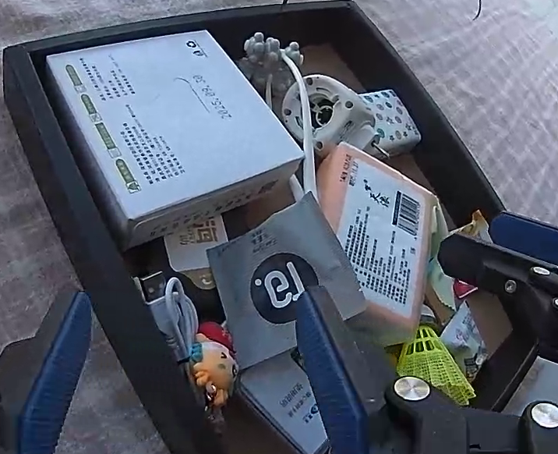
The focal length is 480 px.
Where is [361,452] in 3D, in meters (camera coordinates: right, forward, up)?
(0.015, 0.072, -0.037)

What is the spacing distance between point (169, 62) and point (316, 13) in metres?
0.171

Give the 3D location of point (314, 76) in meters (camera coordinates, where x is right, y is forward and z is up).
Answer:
(0.027, 0.330, 0.106)

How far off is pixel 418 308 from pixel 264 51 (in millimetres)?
209

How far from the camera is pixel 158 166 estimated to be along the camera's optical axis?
241 millimetres

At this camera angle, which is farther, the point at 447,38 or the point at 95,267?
the point at 447,38

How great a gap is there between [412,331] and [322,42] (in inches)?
11.37

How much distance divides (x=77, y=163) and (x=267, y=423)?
0.566 ft

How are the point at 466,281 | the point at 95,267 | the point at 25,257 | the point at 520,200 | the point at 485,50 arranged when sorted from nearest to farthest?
the point at 466,281, the point at 95,267, the point at 25,257, the point at 520,200, the point at 485,50

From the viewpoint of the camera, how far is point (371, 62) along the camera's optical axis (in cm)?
42.4

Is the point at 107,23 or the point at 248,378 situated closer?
the point at 248,378

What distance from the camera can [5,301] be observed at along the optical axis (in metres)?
0.223

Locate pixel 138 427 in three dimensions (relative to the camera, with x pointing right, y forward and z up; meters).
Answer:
(-0.070, 0.233, -0.109)

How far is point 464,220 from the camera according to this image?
0.413 metres

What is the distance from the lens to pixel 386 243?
0.980 ft

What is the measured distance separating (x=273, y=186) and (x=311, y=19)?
18.8 cm

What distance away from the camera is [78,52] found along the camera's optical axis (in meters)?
0.255

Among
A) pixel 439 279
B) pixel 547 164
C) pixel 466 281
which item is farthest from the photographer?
pixel 547 164

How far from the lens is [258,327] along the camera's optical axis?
0.250 m

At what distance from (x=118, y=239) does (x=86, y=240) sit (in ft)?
0.077

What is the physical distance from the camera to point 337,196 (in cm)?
29.7

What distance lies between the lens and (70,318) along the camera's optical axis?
10.4cm

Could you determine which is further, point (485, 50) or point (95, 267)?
point (485, 50)
